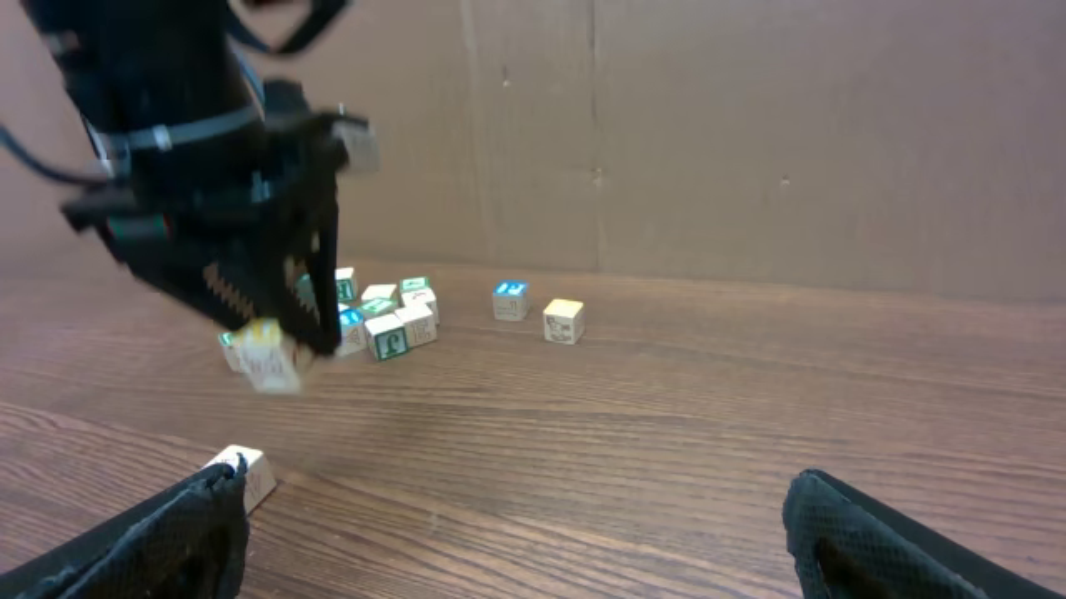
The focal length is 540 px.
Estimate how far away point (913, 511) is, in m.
0.305
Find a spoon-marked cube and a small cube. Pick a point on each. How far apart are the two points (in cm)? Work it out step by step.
Spoon-marked cube: at (387, 331), depth ≈ 49.4 cm
Small cube: at (563, 313), depth ≈ 49.2 cm
Difference in the image plane ≈ 16.2 cm
Depth difference = 49.4 - 49.2 = 0.2 cm
Total distance = sqrt(difference in the image plane^2 + depth difference^2) = sqrt(16.2^2 + 0.2^2) = 16.2 cm
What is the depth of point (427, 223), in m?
0.712
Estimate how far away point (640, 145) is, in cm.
57.3
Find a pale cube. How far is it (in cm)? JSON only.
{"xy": [260, 481], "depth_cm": 34.7}
